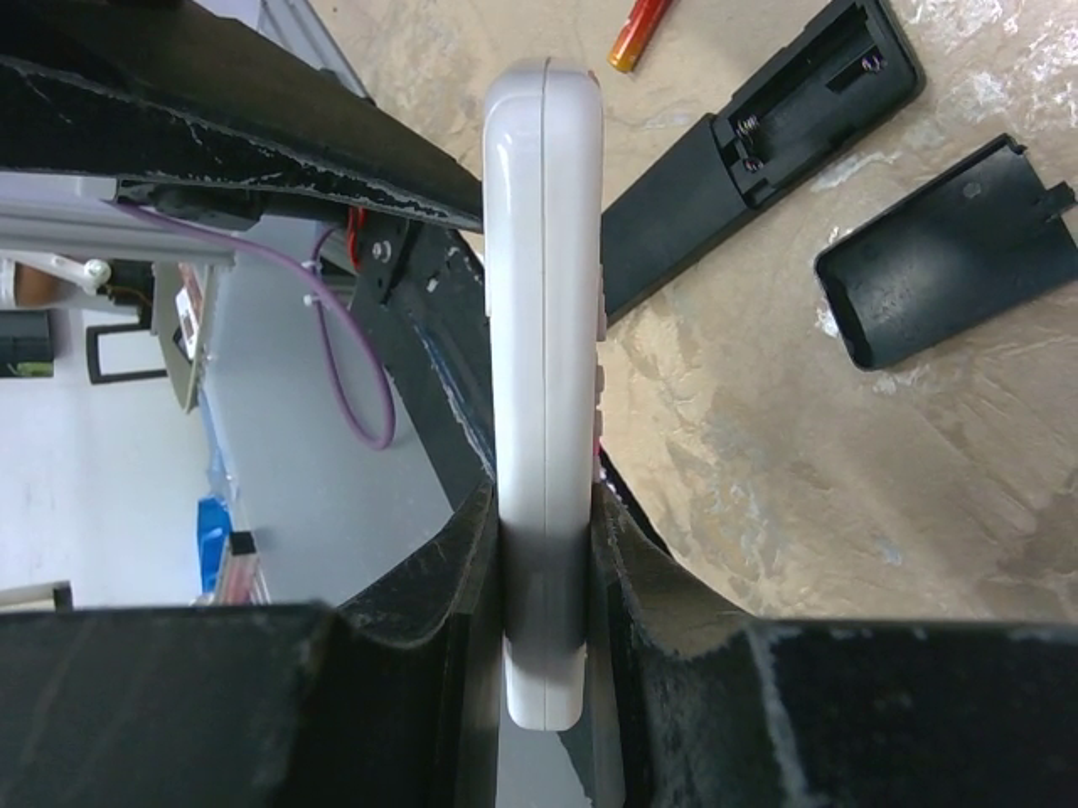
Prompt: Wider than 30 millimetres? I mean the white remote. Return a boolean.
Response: false

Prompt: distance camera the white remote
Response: 85 millimetres, roughly.

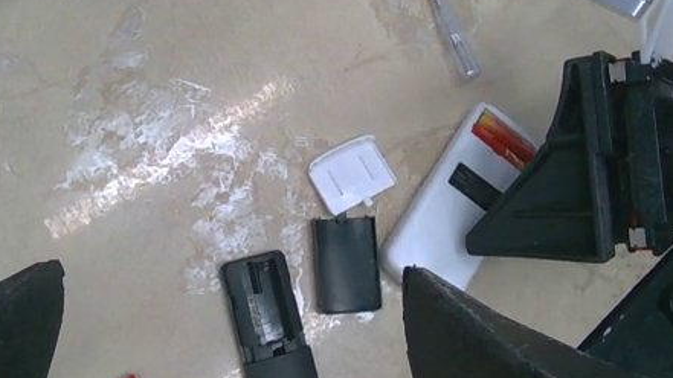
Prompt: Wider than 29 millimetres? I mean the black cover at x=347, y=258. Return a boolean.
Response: true

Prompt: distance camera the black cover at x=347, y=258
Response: 351 millimetres, roughly.

